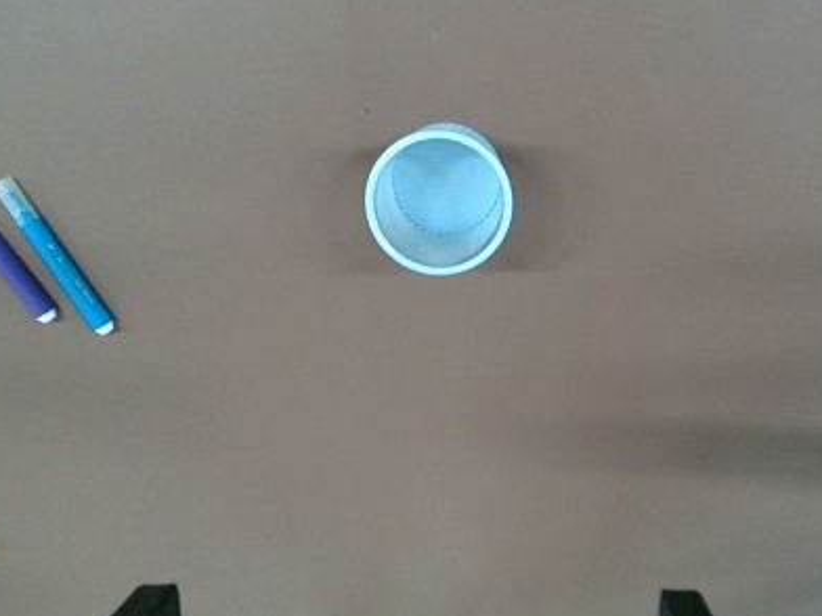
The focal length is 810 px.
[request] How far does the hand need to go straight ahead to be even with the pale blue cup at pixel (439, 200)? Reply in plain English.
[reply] Measured along the approach axis, the fingertips are short of the pale blue cup at pixel (439, 200) by 43.8 cm.
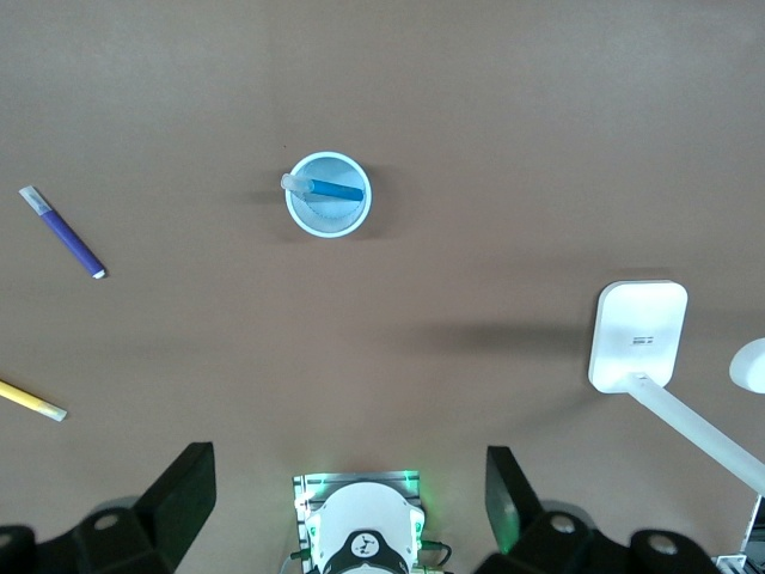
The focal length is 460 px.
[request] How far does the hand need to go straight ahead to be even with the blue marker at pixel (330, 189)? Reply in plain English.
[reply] Measured along the approach axis, the fingertips are short of the blue marker at pixel (330, 189) by 37.8 cm.
